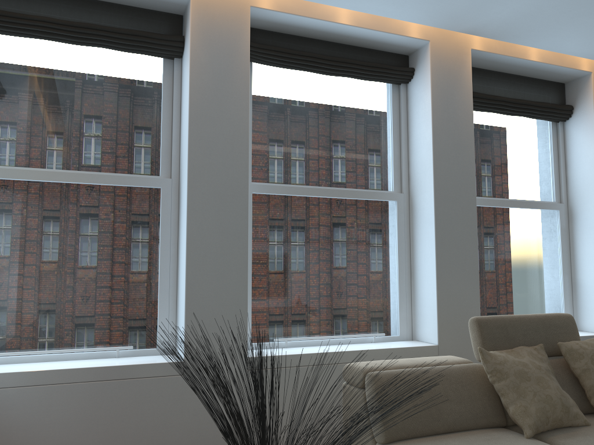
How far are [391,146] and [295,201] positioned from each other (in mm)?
994

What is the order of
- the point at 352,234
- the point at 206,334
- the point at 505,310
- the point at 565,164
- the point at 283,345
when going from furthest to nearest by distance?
the point at 565,164 > the point at 505,310 > the point at 352,234 > the point at 283,345 > the point at 206,334

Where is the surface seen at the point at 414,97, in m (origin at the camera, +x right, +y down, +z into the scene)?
(0.95, -1.02, 4.16)

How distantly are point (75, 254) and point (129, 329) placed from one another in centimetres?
59

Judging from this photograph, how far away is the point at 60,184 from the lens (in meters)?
3.25

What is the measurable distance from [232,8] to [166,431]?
2706 mm

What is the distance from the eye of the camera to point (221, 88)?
3.34 meters

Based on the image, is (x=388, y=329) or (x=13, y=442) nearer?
(x=13, y=442)

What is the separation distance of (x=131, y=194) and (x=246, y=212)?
0.78 meters

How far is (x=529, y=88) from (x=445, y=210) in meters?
1.73

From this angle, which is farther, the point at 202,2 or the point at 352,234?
the point at 352,234

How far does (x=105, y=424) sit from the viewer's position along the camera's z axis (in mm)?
2910

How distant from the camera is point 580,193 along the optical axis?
15.4ft

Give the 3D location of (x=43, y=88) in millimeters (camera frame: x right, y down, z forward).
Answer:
(-1625, -856, 3294)

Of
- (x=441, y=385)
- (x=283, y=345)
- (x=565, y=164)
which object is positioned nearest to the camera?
(x=441, y=385)

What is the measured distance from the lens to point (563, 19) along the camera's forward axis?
12.0 ft

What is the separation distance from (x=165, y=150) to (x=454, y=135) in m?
2.18

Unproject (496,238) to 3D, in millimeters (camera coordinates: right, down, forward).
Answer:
(1736, 139, 4482)

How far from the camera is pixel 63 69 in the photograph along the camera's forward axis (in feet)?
11.0

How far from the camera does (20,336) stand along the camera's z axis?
10.1ft

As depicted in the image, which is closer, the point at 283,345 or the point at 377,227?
the point at 283,345

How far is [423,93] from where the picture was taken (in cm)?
405

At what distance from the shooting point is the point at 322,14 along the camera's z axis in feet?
12.0
